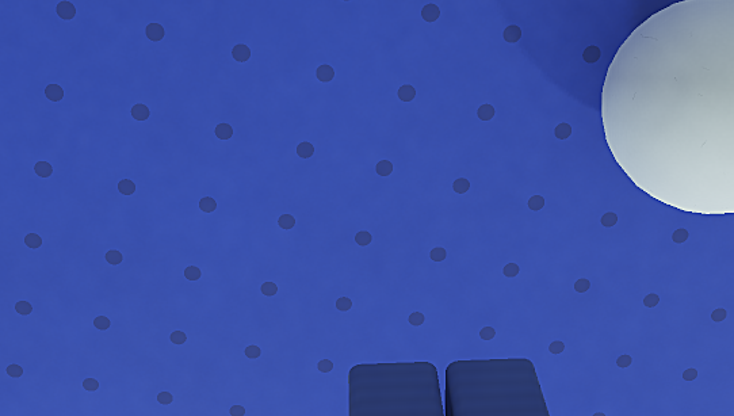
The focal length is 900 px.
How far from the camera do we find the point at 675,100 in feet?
0.489

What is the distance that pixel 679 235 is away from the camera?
19.9 centimetres

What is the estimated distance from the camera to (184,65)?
17.7cm

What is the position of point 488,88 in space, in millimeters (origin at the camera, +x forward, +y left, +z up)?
(182, -25, 24)

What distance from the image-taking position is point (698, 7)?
0.154 m

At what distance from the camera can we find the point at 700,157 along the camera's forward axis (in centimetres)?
15.0

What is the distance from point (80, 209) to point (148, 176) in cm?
1.6

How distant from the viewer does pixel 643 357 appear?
0.213 metres

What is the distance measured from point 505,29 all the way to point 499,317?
67 millimetres

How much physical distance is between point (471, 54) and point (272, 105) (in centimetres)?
4.1

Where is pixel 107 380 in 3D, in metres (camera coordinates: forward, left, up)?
(0.208, 0.059, -0.039)

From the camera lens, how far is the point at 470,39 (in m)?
0.177

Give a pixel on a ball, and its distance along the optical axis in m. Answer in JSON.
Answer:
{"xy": [718, 105], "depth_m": 0.146}

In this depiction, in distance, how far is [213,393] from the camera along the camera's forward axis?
21.1cm
